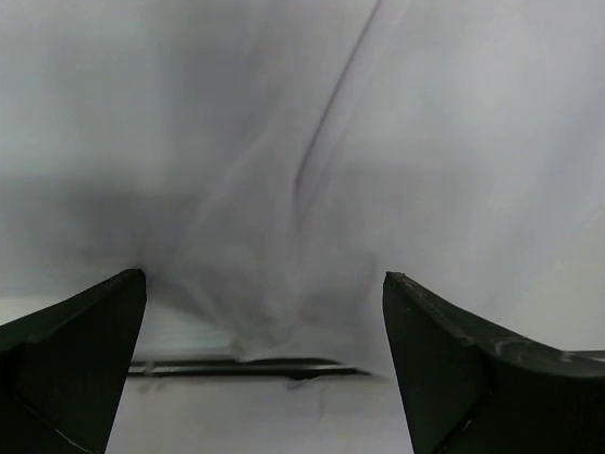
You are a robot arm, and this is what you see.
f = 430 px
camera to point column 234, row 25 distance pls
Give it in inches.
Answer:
Approx. 4.5 in
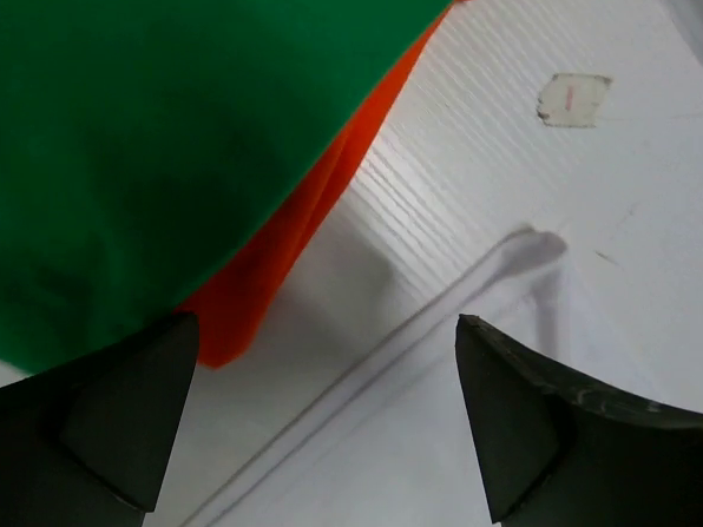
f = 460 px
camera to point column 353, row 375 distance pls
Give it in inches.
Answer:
Approx. 7.9 in
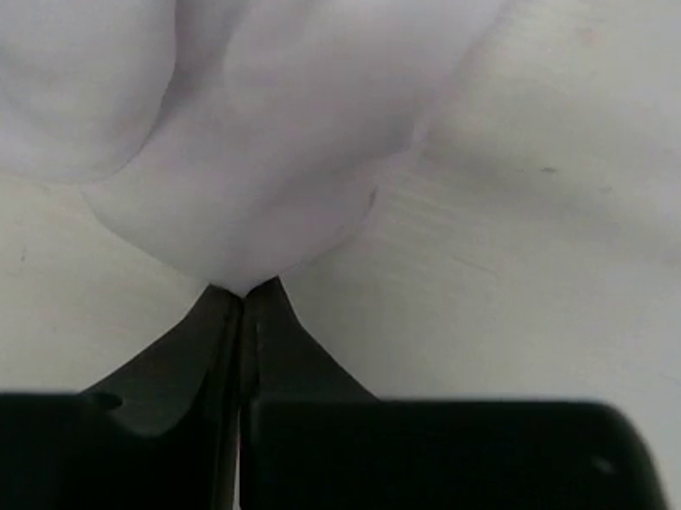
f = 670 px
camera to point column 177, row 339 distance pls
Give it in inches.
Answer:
Approx. 3.9 in
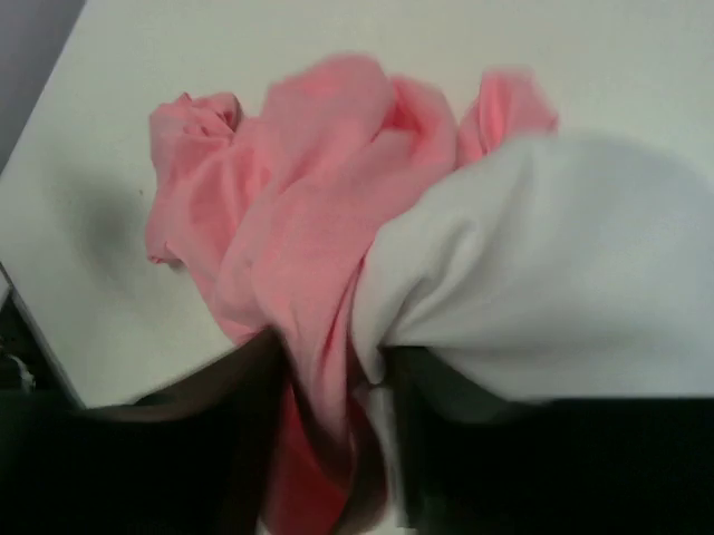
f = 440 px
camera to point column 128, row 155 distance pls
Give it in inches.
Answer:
Approx. 16.6 in
